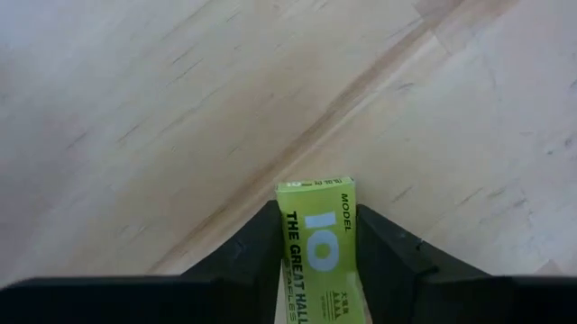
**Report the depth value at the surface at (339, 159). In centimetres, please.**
That's 9.1 cm.

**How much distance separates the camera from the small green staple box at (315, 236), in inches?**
3.4 in from the camera.

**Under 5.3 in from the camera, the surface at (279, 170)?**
Yes.

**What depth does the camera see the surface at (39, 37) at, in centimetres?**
I'd say 8.6 cm.

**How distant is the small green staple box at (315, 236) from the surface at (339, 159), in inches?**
Somewhere around 1.0 in.

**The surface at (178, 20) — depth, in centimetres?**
The depth is 8.6 cm.

